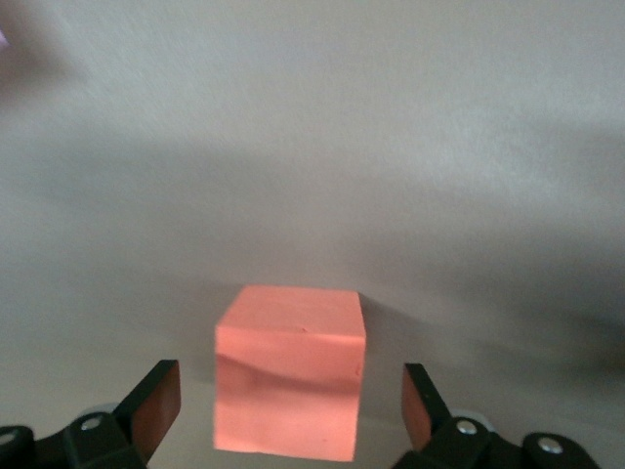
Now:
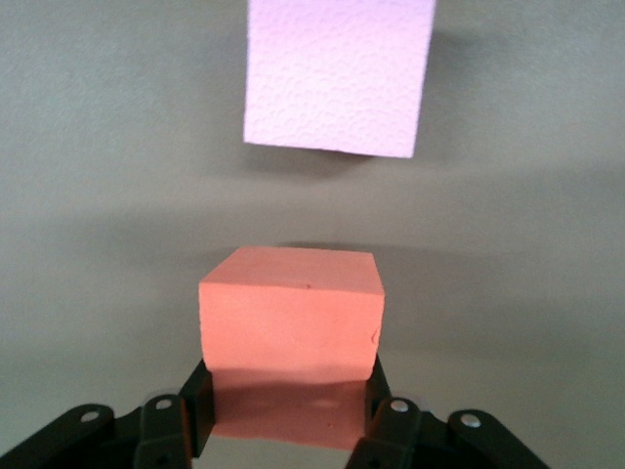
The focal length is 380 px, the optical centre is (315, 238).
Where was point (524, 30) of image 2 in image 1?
out of view
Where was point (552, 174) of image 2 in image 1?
out of view
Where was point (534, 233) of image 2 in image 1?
out of view
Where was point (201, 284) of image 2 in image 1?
moved
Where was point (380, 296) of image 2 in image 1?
moved
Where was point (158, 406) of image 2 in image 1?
on the gripper
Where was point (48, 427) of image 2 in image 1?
on the gripper
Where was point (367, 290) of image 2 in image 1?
moved
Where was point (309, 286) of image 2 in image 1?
moved
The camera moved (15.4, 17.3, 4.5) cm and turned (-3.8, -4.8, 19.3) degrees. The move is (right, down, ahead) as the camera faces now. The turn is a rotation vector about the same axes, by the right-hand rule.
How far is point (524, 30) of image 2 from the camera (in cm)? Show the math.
Match in image 1: out of view, so can't triangulate
Depth by eye ≈ 17.1 cm
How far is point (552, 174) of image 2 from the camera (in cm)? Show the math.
Match in image 1: out of view, so can't triangulate
Depth by eye ≈ 18.7 cm
